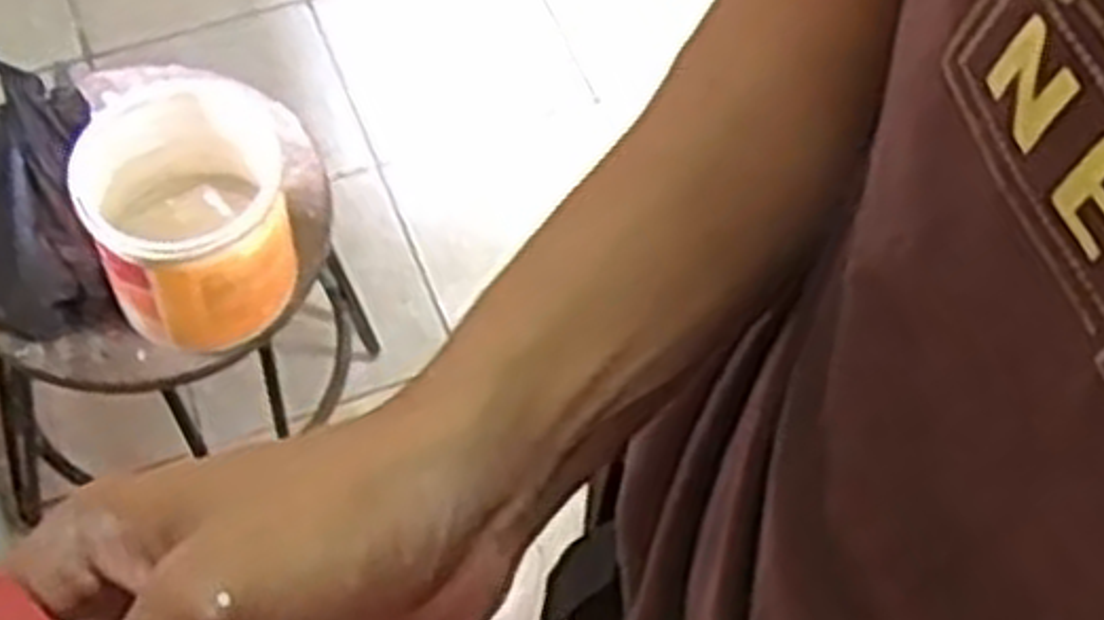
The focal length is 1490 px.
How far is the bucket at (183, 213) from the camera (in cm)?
119.0
